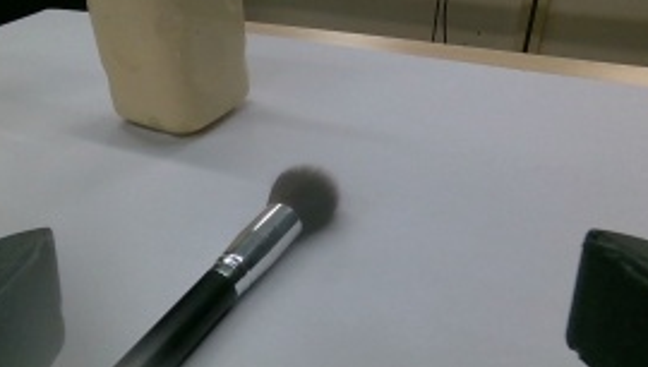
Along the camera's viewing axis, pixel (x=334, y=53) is 47.7 cm out.
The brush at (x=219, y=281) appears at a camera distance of 21.0 cm.
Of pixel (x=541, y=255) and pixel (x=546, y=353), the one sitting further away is pixel (x=541, y=255).
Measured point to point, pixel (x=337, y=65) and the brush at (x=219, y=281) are 28.6 cm apart.
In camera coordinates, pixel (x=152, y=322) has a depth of 21.0 cm.
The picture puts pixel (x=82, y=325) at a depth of 20.8 cm.
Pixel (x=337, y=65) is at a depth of 45.4 cm.
